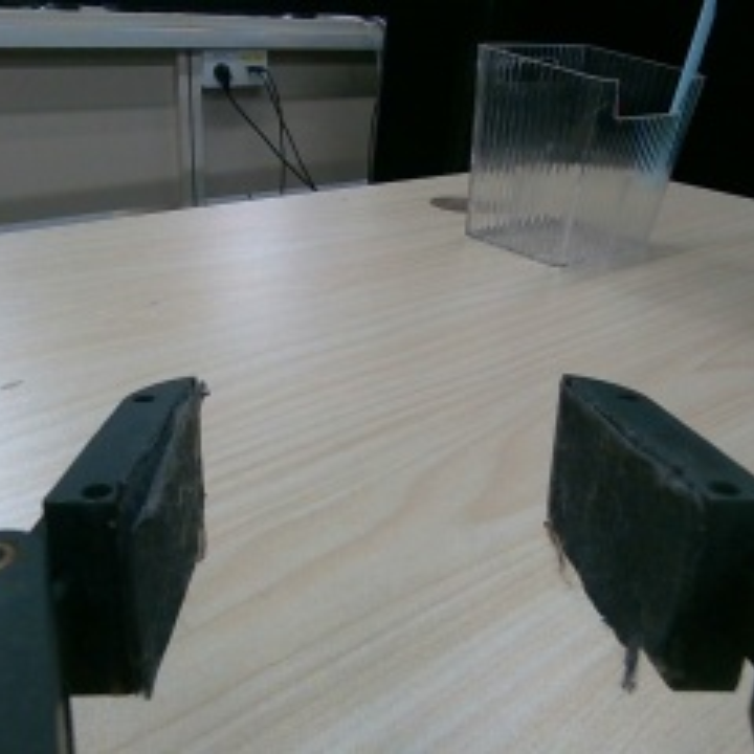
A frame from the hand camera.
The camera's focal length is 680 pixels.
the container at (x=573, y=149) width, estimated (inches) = 5
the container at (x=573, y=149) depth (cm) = 37
